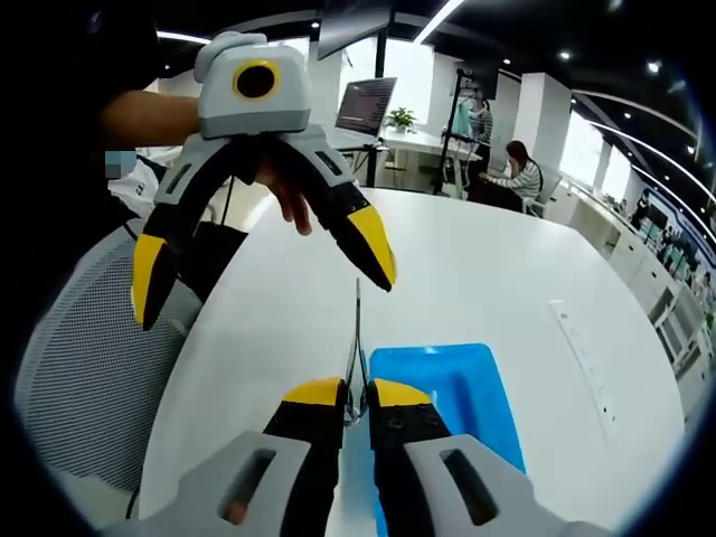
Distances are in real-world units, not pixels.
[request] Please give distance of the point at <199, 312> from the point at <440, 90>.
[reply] 4.514 metres
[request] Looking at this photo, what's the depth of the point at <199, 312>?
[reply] 0.270 metres
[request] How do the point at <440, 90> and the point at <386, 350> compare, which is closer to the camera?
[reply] the point at <386, 350>
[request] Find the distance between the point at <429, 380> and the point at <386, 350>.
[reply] 0.072 metres
